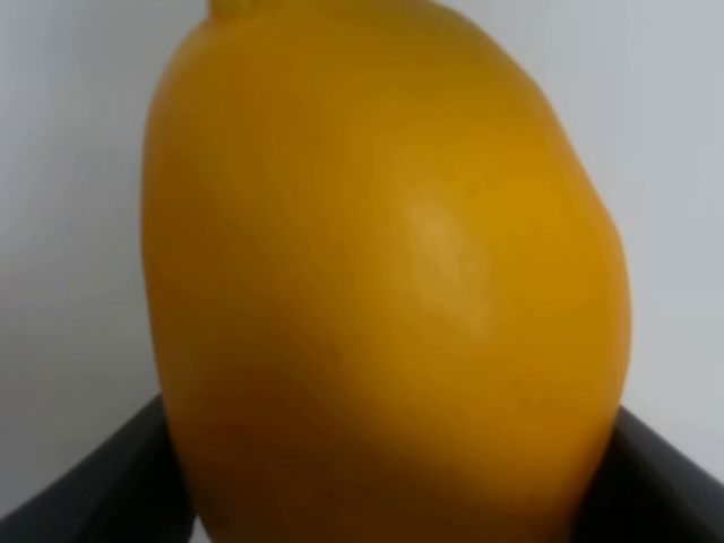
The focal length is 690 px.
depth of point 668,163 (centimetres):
17.2
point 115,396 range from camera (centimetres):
15.4
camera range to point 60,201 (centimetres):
16.1
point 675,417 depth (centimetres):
16.2
